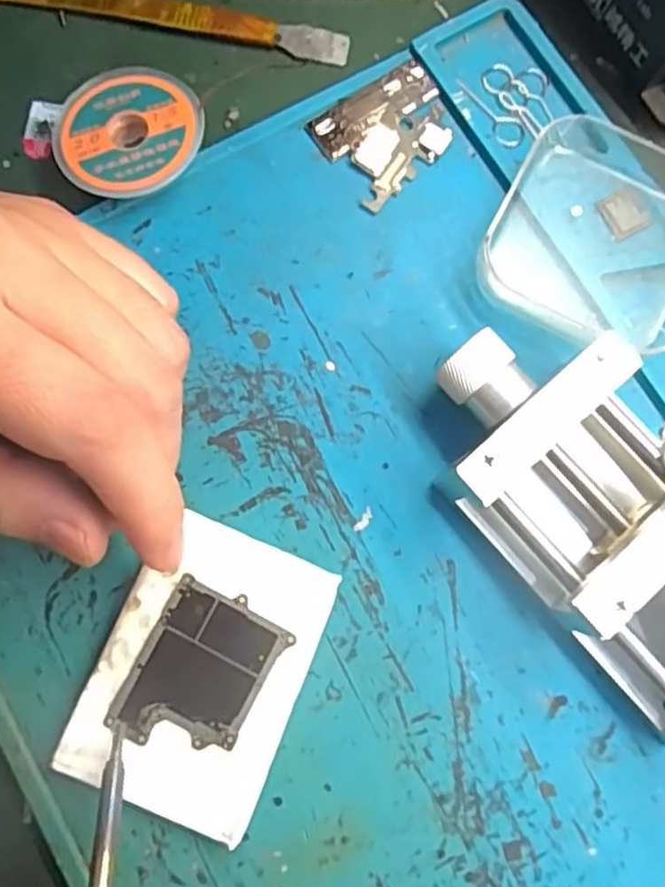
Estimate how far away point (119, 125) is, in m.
0.20
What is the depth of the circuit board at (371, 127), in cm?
22.0
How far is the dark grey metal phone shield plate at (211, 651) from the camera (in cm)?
18.2
